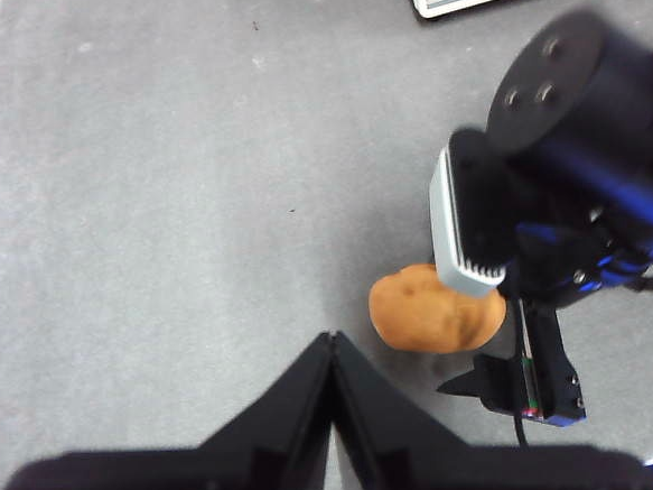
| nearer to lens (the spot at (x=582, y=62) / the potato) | the spot at (x=582, y=62) |
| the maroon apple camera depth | maroon apple not visible |
